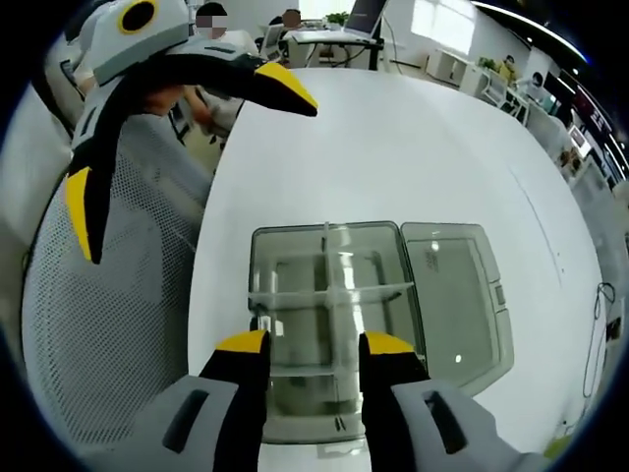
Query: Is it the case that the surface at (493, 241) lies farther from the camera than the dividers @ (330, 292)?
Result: yes
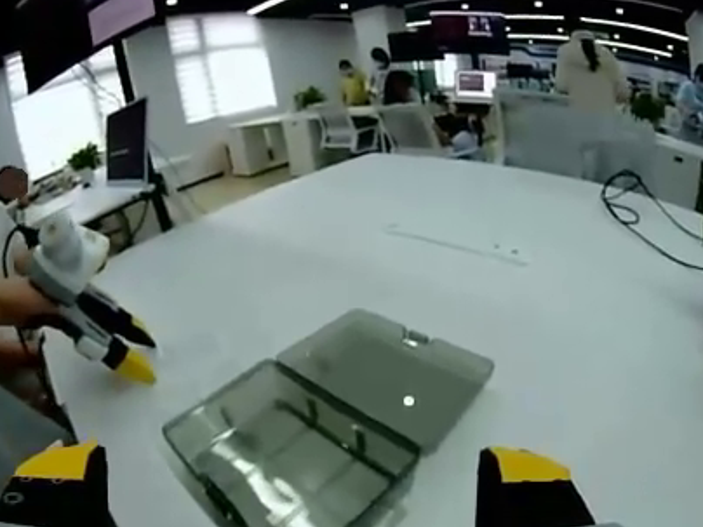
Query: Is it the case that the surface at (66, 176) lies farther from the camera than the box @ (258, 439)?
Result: yes
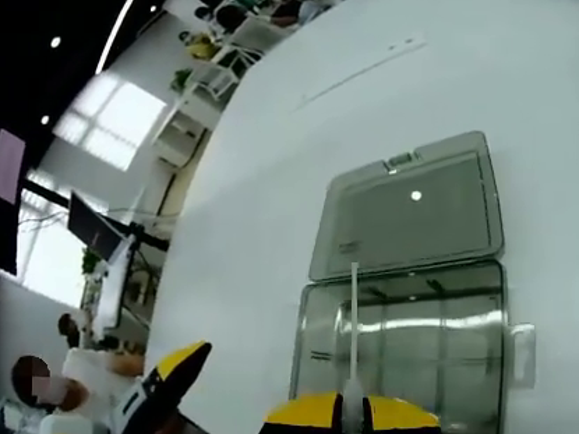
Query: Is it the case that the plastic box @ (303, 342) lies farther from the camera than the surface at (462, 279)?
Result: yes
